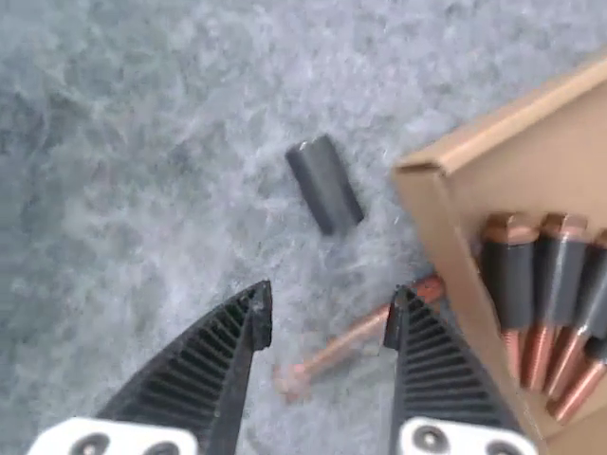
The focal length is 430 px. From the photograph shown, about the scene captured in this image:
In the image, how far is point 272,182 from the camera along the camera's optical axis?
0.17 m

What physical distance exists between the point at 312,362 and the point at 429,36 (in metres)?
0.14

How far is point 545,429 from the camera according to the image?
195 millimetres

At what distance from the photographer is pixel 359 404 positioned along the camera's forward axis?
185 millimetres

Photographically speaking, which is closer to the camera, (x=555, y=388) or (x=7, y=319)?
(x=7, y=319)

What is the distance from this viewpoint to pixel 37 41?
148 mm

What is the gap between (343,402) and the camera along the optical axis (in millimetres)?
183

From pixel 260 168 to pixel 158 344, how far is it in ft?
0.25

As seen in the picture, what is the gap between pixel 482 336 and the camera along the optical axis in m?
0.16

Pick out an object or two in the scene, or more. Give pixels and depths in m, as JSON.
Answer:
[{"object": "cardboard box", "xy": [474, 153], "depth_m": 0.135}, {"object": "bare copper bolt", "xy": [356, 342], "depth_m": 0.179}, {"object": "loose black sleeve", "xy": [324, 185], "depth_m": 0.155}]

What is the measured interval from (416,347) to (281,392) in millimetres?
91

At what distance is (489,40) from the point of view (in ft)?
0.58

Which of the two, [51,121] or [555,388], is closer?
[51,121]

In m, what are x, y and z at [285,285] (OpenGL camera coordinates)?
(-0.011, -0.023, -0.170)

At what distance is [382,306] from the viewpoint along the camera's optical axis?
17.9cm

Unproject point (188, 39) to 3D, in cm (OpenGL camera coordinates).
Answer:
(-4.6, 6.9, -15.7)
